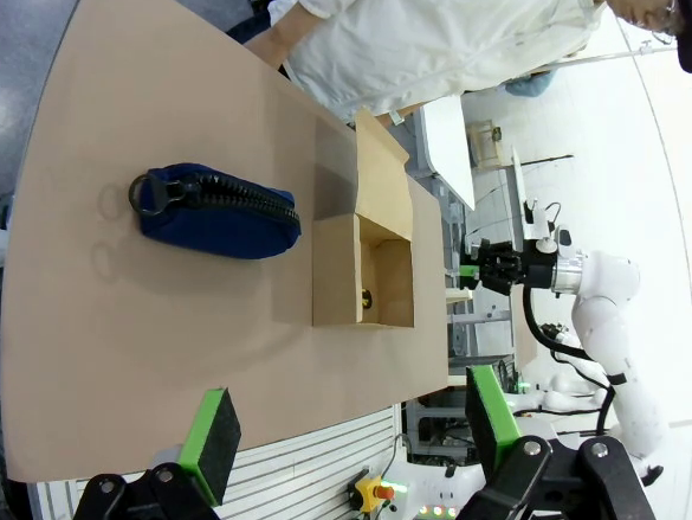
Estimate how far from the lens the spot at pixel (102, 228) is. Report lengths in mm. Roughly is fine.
396 mm
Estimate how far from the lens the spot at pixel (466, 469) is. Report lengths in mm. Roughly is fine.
1023 mm
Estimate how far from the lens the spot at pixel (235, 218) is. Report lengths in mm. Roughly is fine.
469 mm
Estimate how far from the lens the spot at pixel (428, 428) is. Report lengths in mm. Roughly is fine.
2863 mm
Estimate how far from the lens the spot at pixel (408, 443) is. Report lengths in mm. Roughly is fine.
2868 mm
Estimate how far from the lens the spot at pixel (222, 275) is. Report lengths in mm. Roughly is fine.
544 mm
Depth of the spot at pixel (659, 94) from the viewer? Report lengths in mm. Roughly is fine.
3552 mm
